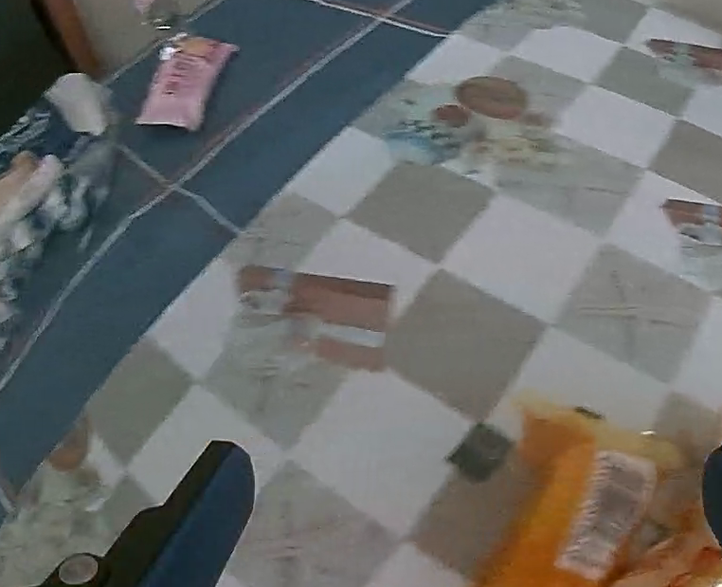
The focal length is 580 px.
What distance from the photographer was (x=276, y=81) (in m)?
0.428

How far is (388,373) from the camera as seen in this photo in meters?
0.277

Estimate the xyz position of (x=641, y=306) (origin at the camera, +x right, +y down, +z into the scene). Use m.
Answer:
(0.139, 0.007, 0.265)

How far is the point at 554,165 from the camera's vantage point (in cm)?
32.6

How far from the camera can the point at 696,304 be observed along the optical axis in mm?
259

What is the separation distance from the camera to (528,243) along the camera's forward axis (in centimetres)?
30.0

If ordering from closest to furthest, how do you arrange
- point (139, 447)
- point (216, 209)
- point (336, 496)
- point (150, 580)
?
point (150, 580), point (336, 496), point (139, 447), point (216, 209)

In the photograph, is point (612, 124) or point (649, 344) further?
point (612, 124)

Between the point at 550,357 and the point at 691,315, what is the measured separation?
77 millimetres

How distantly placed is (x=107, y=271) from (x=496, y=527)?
27.7 cm

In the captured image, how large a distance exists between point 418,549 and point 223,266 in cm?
19.1

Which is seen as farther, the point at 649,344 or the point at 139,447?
the point at 139,447

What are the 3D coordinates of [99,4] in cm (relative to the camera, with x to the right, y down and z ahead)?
(-65.0, -66.3, 116.2)

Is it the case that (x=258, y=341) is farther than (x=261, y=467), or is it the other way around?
(x=258, y=341)

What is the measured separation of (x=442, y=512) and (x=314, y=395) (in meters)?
0.084

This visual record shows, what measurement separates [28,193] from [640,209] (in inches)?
16.07

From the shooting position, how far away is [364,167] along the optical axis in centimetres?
35.5

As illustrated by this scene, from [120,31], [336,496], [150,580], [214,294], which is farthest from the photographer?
[120,31]

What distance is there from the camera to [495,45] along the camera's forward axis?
1.322 feet

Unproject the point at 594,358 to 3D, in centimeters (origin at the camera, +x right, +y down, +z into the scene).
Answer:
(10.9, 3.1, 25.7)

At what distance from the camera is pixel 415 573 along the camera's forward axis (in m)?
0.223

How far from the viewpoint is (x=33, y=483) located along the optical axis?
282 millimetres
